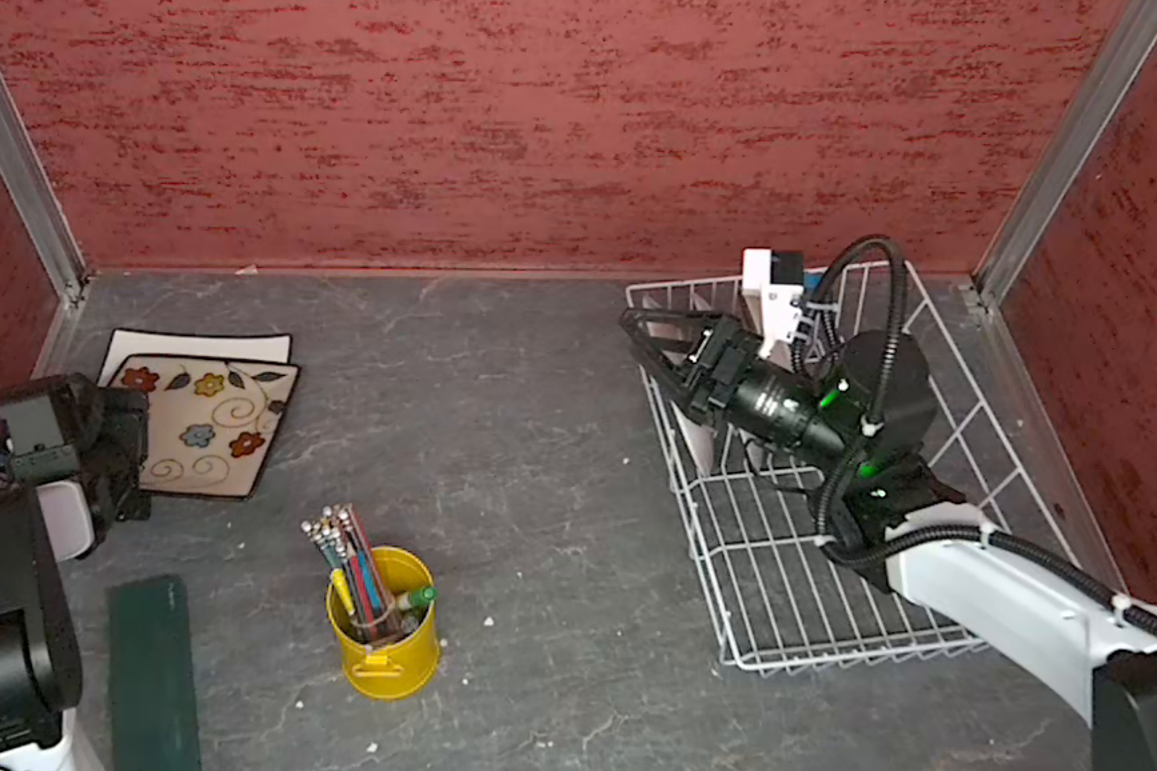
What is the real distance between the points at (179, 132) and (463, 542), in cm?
57.2
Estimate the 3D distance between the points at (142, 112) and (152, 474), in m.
0.41
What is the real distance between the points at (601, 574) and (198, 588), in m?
0.41
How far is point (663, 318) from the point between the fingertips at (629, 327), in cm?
5.8
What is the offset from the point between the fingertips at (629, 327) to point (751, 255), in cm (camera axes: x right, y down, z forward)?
9.4, -5.6, -2.1
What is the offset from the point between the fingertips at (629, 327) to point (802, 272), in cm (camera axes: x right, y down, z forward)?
13.3, -4.2, -2.6
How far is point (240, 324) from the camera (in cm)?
120.0
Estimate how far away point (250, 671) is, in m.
0.91
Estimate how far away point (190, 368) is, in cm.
112.2
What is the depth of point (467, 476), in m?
1.06
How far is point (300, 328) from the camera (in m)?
1.19
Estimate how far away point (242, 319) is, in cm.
120.9
